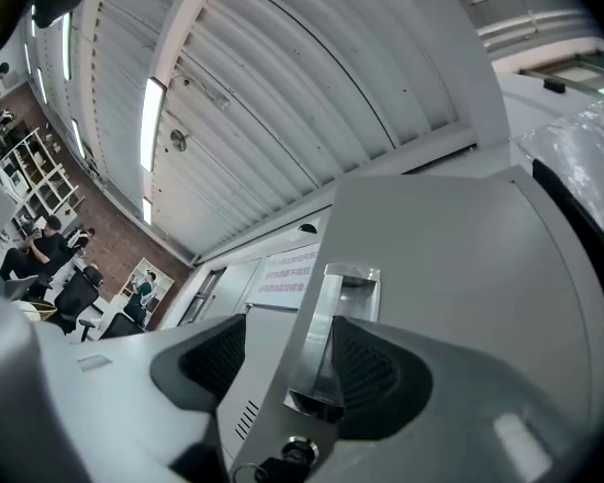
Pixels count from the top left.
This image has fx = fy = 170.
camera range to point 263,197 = 1.790 metres
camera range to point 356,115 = 0.938 metres
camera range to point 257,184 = 1.676 metres
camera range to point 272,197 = 1.748 metres
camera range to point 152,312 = 3.116 metres
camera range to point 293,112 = 1.024 metres
